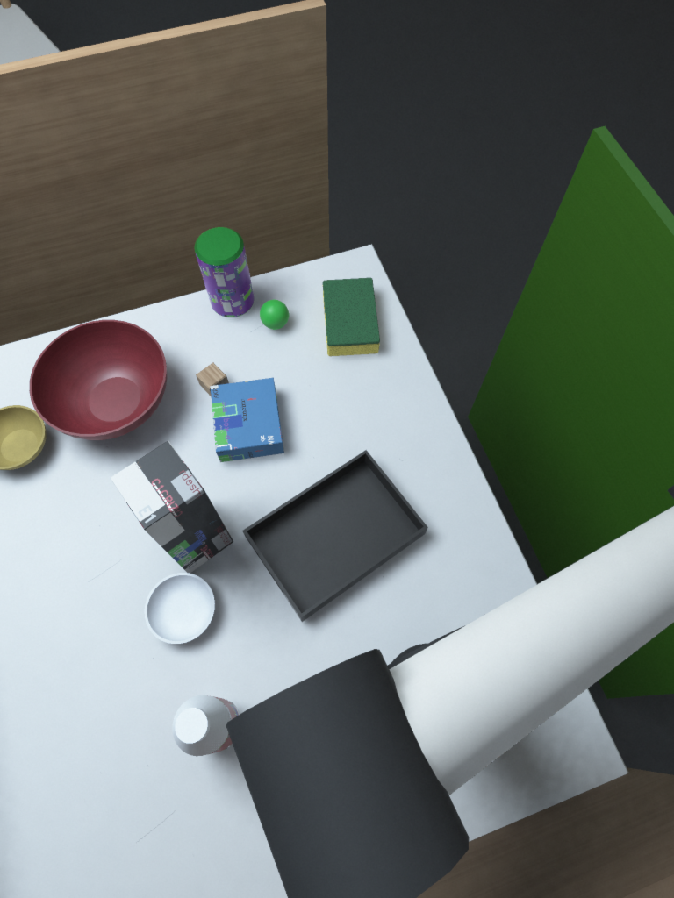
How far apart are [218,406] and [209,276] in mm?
181

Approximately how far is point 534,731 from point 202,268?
0.71 meters

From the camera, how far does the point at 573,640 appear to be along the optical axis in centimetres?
36.1

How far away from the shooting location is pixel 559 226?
1085mm

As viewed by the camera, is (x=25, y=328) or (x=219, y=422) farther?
(x=25, y=328)

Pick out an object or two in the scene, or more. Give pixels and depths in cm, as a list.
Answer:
- bowl [179,608]: 73.1 cm

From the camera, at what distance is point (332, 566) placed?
0.75 metres

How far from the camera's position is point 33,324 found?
1.21 metres

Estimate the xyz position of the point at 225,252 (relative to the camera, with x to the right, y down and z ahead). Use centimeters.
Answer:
(-14.9, -26.2, 80.5)

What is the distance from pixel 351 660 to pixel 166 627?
485 millimetres

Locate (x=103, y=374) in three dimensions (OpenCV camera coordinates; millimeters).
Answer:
(-333, -107, 862)

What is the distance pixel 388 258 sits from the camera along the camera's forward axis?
2.05m

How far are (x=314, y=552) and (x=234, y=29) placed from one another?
0.74m

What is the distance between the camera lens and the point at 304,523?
0.78 m

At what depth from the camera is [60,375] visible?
83.3cm

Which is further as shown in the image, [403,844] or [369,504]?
[369,504]

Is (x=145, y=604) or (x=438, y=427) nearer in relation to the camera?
(x=145, y=604)

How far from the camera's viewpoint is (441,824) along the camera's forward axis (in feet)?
0.90
